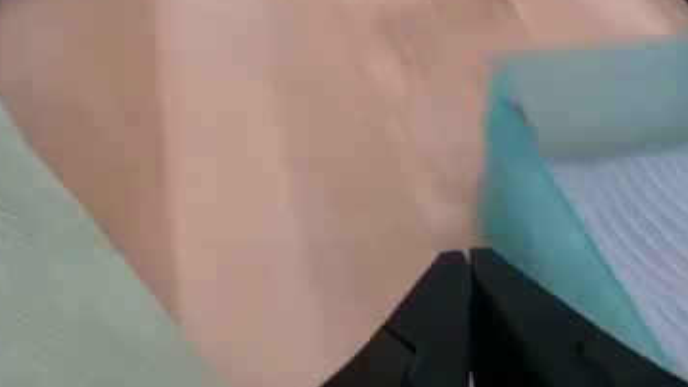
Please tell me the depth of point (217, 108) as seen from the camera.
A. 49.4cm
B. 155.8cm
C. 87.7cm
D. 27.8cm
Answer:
D. 27.8cm
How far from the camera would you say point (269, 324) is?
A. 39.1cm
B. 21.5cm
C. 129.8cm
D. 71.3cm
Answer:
B. 21.5cm
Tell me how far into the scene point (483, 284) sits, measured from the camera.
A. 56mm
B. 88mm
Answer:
B. 88mm
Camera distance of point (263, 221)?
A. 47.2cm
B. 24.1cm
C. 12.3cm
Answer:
B. 24.1cm
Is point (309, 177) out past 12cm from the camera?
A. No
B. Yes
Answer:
B. Yes
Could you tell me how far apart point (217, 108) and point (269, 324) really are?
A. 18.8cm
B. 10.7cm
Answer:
B. 10.7cm
